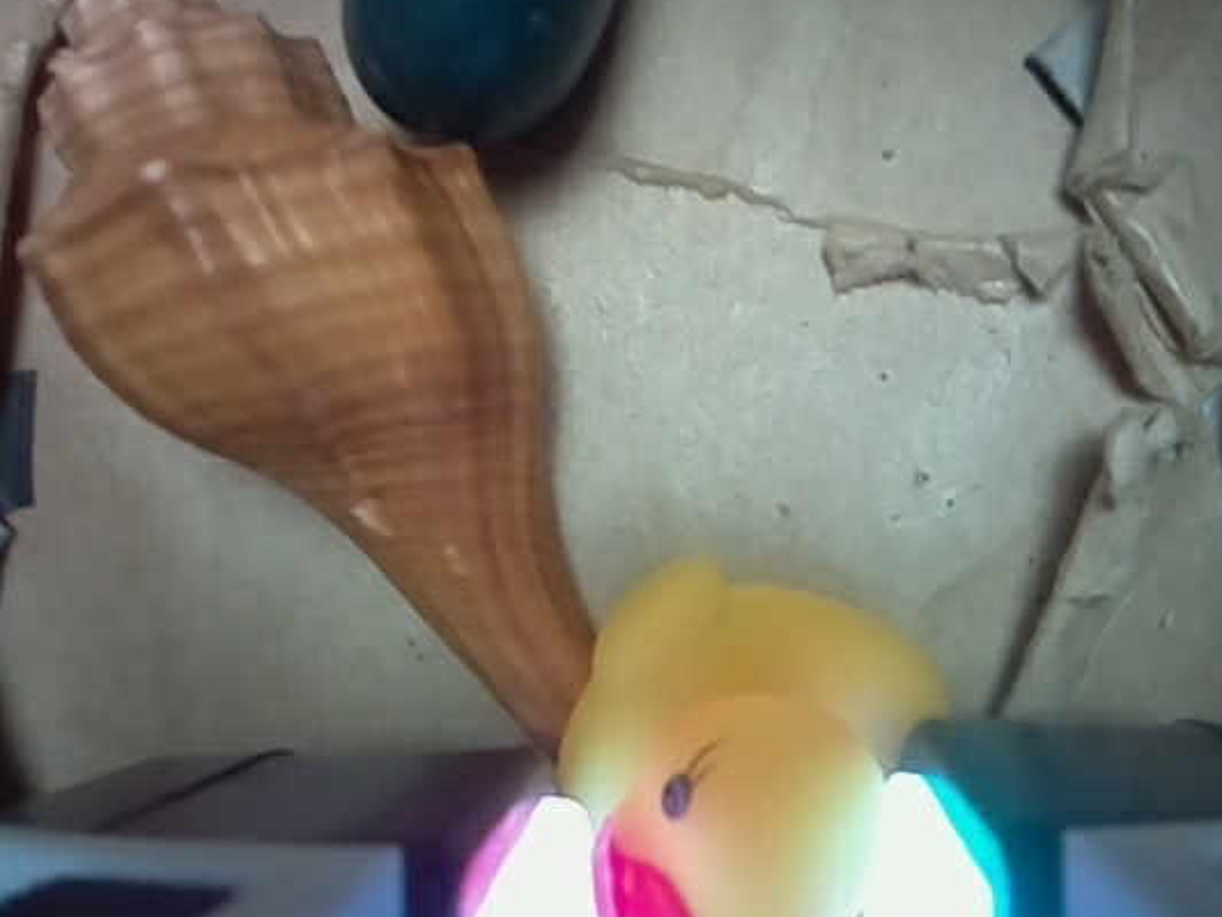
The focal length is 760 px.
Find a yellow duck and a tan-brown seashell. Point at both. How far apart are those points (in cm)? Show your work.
Yellow duck: pixel (743, 718), depth ≈ 6.4 cm
Tan-brown seashell: pixel (299, 288), depth ≈ 5.1 cm
Gap across the image ≈ 4.5 cm
Depth gap = 6.4 - 5.1 = 1.3 cm
Total distance = √(gap across the image² + depth gap²) = √(4.5² + 1.3²) = 4.7 cm
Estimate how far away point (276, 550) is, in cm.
7.3
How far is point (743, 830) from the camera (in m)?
0.063
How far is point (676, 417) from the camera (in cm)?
7.4
